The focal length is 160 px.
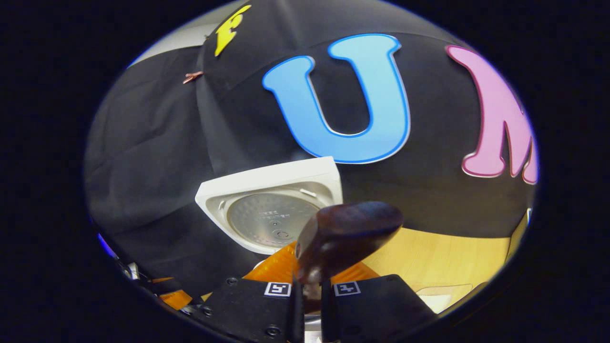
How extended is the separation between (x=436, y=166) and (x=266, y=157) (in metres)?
0.38

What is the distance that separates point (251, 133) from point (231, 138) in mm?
67

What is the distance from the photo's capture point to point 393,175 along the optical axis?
287 mm

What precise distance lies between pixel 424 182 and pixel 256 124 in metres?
0.40

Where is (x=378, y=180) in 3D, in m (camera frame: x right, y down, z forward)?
(0.164, 0.012, 0.321)

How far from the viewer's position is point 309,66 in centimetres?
21.0

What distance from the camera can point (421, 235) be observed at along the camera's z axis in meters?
0.39

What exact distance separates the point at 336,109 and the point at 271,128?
0.15 metres

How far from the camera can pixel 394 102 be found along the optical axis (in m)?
0.19

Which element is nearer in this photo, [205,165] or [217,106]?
[217,106]

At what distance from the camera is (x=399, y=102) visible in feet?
0.60

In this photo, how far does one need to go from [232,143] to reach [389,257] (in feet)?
2.00

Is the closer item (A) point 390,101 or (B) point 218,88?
(A) point 390,101

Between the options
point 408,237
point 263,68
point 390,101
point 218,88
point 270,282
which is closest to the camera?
point 270,282

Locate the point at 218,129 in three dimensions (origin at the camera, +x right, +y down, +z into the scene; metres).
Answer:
(-0.238, -0.144, 0.351)

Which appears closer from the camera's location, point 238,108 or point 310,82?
point 310,82

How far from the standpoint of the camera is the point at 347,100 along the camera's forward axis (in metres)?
0.23

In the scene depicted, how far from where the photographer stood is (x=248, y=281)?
0.06 m

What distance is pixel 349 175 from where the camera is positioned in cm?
35.8

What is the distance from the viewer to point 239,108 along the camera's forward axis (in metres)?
0.31

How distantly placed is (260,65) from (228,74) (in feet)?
0.30

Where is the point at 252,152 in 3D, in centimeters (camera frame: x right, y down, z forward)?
(-13.9, -6.8, 37.2)

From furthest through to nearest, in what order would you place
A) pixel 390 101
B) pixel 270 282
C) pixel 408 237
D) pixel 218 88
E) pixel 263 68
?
pixel 408 237 > pixel 218 88 > pixel 263 68 > pixel 390 101 > pixel 270 282
